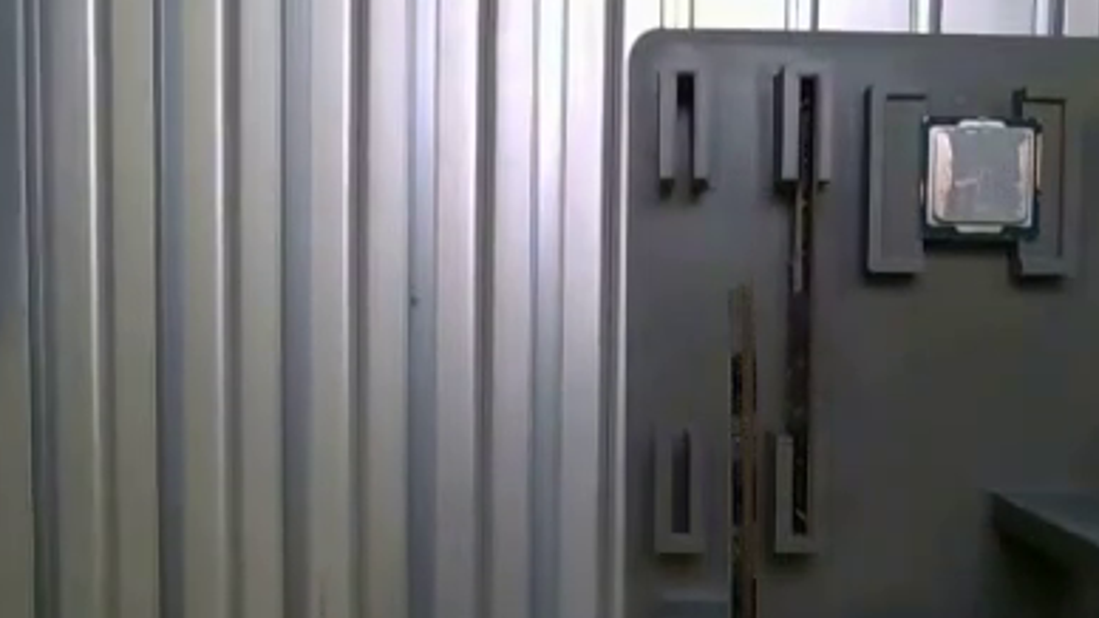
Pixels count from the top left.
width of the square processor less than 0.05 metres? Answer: Yes.
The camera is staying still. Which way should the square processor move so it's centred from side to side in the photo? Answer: Left.
